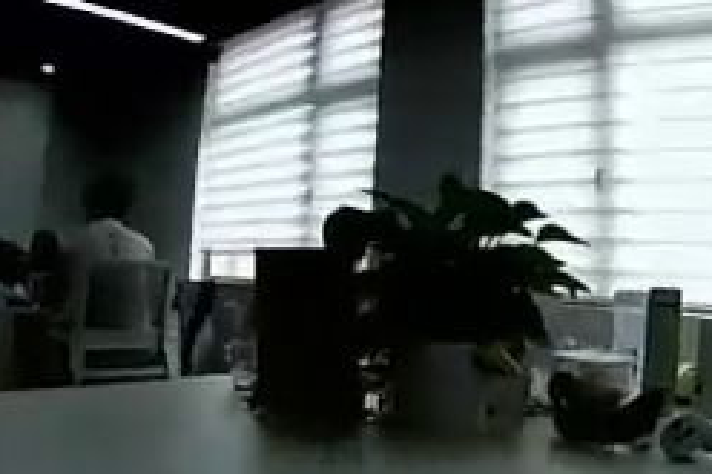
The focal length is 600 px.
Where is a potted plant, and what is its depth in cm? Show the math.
Pixel: (455, 271)
Edge pixels: (436, 200), (520, 417)
Span in pixels = sqrt((520 - 436)^2 + (417 - 200)^2) = 233 px
Actual span: about 34.2 cm
Depth = focal length * actual span / span in pixels = 600 * 34.2 / 233 = 88.1 cm
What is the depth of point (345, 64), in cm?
340.1
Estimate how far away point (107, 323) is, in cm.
239.5
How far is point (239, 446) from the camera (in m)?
0.693
